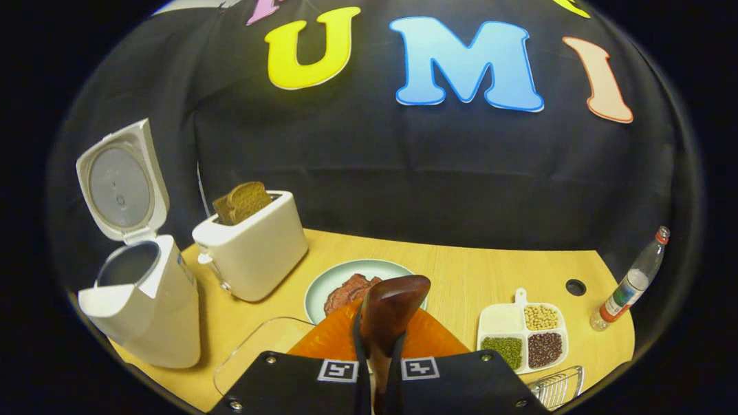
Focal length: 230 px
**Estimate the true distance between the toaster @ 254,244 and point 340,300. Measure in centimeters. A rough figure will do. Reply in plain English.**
The actual distance between the toaster @ 254,244 and point 340,300 is close to 18 centimetres.

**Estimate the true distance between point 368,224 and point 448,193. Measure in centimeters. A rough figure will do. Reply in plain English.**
The actual distance between point 368,224 and point 448,193 is close to 23 centimetres.

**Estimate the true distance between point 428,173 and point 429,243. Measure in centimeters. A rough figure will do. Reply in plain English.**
The actual distance between point 428,173 and point 429,243 is close to 20 centimetres.

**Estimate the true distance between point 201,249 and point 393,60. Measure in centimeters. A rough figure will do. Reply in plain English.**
The actual distance between point 201,249 and point 393,60 is close to 59 centimetres.

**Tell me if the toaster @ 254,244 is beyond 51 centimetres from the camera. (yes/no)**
No

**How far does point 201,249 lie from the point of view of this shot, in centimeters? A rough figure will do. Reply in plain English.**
The depth of point 201,249 is 30 centimetres.

